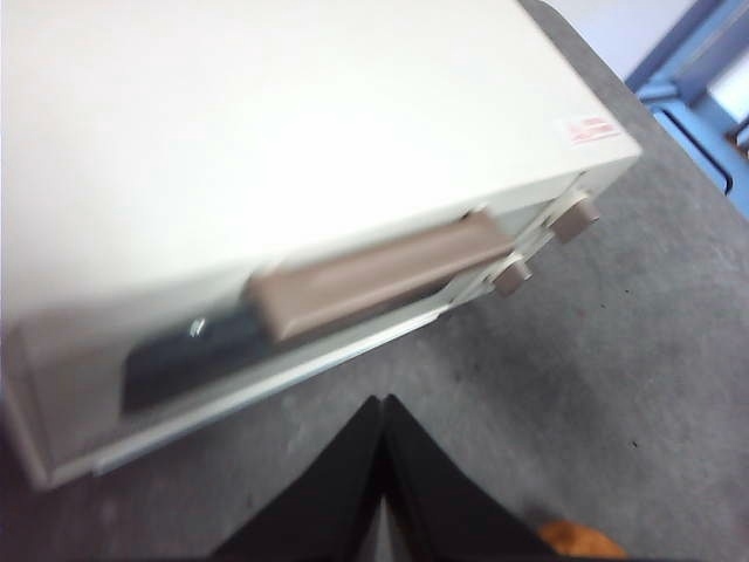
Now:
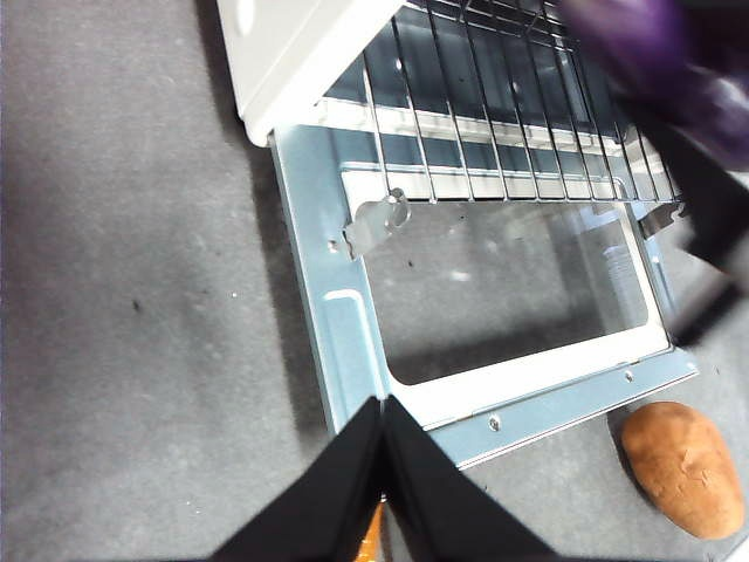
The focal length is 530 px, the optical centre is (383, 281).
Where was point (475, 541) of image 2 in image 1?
on the gripper
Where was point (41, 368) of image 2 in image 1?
out of view
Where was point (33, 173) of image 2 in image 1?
out of view
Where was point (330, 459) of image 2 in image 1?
on the gripper
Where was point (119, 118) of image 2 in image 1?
out of view
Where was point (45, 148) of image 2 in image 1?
out of view
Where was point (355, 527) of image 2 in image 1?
on the gripper
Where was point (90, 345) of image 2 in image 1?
out of view
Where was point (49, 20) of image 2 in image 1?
out of view
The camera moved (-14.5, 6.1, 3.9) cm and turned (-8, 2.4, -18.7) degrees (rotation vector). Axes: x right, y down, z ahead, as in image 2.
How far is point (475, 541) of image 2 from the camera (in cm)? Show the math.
In image 1: it moves with the camera, so can't triangulate
Estimated depth: about 6.7 cm
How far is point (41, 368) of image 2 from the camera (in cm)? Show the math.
In image 1: out of view, so can't triangulate
Estimated depth: about 19.5 cm
